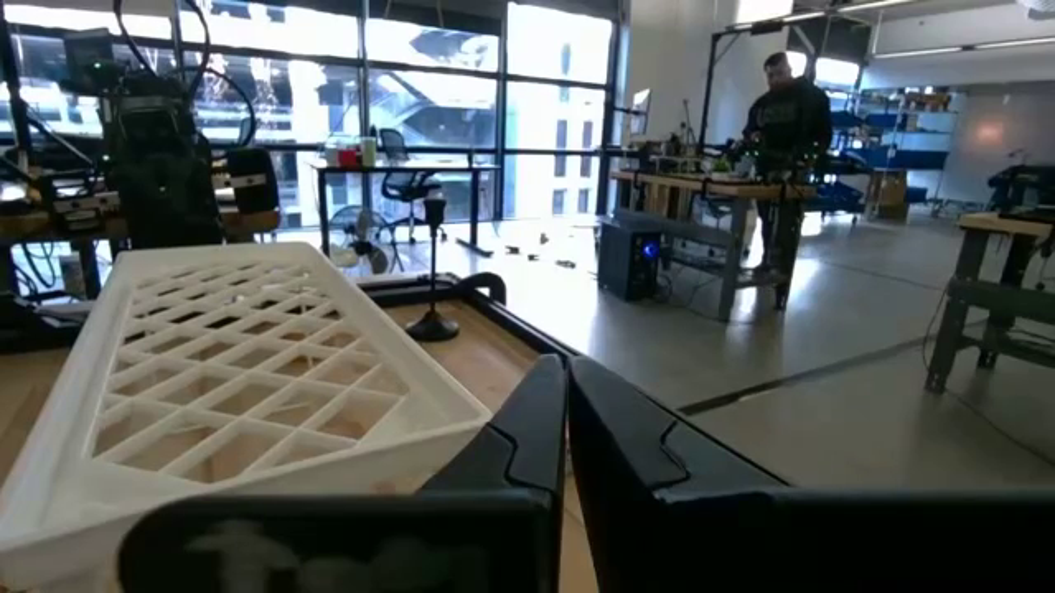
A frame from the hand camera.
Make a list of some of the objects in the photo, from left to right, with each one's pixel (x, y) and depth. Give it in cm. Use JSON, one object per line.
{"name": "red box", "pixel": [348, 158], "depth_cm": 435.5}
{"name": "black stand", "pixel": [432, 328], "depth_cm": 67.4}
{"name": "wooden workbench", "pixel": [485, 358], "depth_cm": 61.8}
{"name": "black computer tower", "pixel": [628, 262], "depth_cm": 377.3}
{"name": "computer monitor", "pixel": [638, 112], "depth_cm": 448.4}
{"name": "wooden workbench", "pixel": [665, 201], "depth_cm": 403.7}
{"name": "cardboard box", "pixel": [889, 188], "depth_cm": 505.2}
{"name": "wooden workbench", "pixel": [1008, 300], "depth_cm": 224.2}

